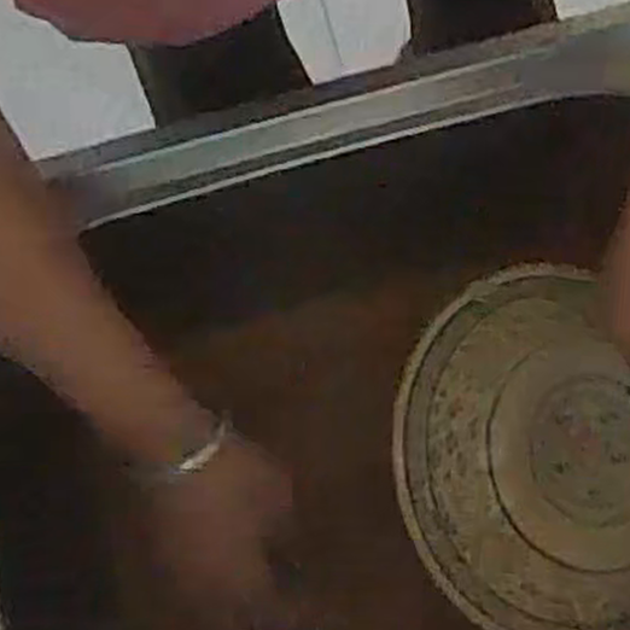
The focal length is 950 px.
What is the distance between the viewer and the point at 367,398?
1.958 ft

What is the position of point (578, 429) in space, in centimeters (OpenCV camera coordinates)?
(14.8, 6.4, 51.8)

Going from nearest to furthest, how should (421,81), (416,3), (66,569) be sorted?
(421,81)
(66,569)
(416,3)

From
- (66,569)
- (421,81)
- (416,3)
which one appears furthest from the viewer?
(416,3)

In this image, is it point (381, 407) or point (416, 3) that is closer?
point (381, 407)

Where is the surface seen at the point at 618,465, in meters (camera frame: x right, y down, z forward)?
(0.166, 0.082, 0.502)

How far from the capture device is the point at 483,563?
0.527 m

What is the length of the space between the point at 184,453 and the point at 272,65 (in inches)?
19.51

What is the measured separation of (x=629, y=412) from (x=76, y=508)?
32.7 cm

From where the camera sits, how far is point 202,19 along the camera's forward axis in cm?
70.9

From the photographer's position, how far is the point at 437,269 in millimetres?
607

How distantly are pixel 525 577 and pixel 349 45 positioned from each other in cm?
92.8

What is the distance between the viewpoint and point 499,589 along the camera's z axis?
518 mm

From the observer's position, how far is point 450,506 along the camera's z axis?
0.543 meters

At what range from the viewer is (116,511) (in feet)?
1.887

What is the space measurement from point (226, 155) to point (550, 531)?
0.269 meters

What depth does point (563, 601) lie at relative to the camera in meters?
0.499

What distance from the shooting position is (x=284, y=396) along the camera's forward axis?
0.590 metres

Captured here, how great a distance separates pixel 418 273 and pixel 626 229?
0.693 feet

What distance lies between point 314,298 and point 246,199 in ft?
0.240

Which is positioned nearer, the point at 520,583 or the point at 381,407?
the point at 520,583

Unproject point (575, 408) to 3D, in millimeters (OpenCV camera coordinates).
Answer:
(146, 53, 520)
